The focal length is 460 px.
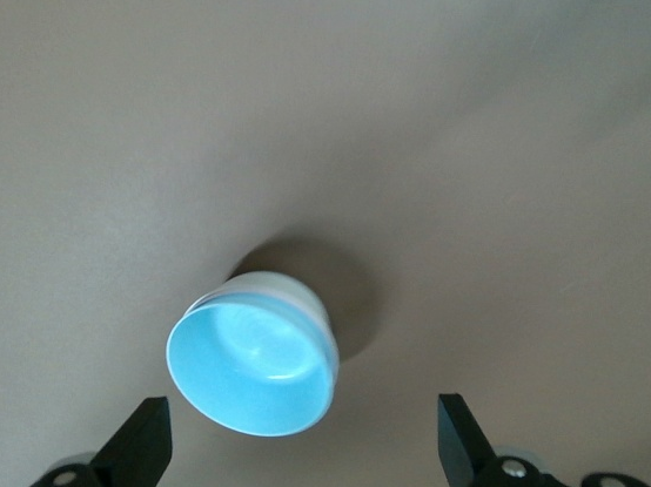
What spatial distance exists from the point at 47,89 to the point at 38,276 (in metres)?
0.150

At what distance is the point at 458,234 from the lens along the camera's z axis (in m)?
0.320

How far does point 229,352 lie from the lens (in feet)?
1.097

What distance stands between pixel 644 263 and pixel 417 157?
176 millimetres

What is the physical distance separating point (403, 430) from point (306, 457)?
0.093 metres

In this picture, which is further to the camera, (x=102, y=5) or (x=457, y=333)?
(x=457, y=333)

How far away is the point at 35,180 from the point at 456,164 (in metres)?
0.303

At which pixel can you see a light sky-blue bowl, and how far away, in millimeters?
[254, 370], 338 millimeters

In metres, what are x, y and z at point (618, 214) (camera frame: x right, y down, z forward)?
(0.197, -0.020, 0.300)

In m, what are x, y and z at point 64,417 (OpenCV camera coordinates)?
(-0.243, 0.162, 0.426)

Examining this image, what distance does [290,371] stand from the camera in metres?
0.335

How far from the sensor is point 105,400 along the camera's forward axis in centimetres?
41.2

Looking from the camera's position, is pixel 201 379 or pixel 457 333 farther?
pixel 457 333

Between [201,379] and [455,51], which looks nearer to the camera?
[455,51]

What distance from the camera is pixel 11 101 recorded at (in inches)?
12.38

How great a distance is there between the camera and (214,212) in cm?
33.4

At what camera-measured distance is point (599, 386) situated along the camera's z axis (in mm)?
352

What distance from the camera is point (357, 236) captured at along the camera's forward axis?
33.1cm
